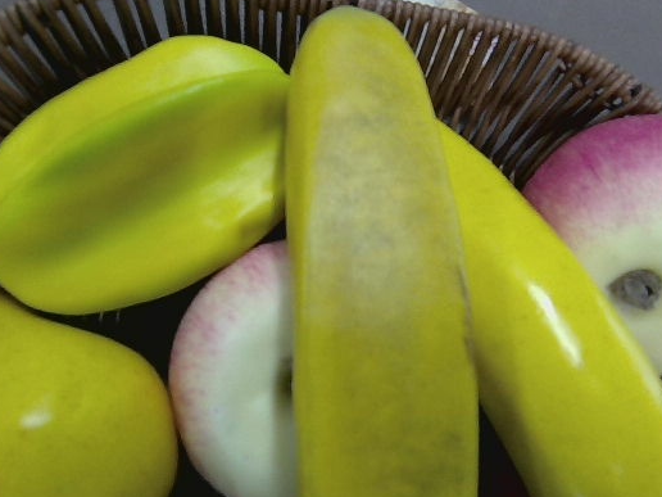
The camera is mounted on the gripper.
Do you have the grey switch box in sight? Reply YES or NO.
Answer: NO
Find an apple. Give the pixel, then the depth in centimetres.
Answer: (x=236, y=409), 14.4 centimeters
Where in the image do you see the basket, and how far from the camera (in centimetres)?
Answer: (x=113, y=9), 18.7 centimeters
